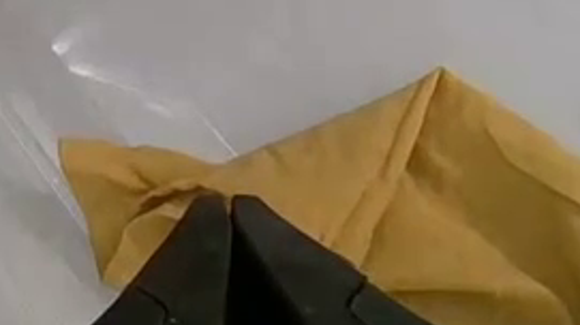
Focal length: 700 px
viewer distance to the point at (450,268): 30.0 cm
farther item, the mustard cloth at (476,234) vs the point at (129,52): The point at (129,52)
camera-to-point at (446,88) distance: 31.9 cm
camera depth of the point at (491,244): 30.5 cm
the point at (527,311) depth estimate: 29.4 cm
